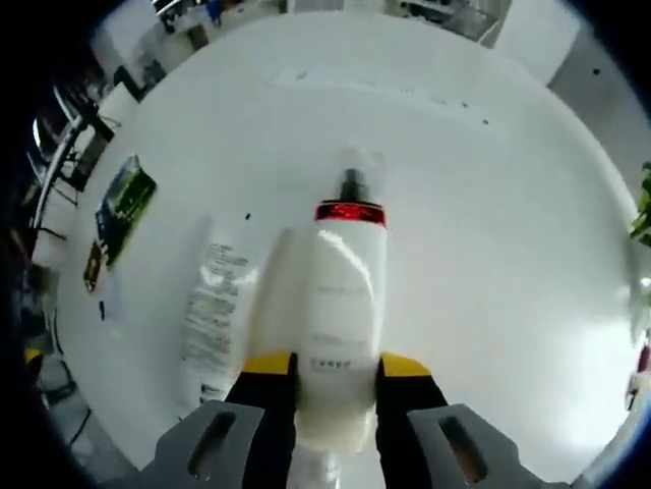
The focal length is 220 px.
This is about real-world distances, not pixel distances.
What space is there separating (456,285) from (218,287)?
158mm

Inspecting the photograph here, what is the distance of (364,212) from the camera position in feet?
0.331

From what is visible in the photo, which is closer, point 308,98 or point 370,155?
point 370,155

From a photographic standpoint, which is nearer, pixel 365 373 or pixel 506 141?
pixel 365 373

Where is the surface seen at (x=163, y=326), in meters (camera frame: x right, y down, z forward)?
(-0.144, 0.058, 0.126)

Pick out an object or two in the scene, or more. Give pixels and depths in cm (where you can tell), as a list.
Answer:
- round white table (488, 224): 14.2 cm
- clear cap (368, 167)

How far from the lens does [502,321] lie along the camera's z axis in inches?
4.83

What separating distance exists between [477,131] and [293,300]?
24.4 centimetres

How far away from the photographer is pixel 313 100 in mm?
180

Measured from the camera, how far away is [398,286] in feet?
0.433

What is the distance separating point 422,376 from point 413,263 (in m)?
0.076

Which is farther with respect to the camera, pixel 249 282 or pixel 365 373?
pixel 249 282

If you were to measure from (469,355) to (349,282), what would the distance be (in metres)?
0.106

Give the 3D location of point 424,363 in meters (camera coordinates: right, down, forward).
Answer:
(0.055, 0.069, 0.119)

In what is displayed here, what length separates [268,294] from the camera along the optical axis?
0.131m

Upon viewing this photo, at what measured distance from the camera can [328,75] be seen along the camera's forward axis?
0.638ft

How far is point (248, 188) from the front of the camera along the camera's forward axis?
0.153m

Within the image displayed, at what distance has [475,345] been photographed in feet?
0.393
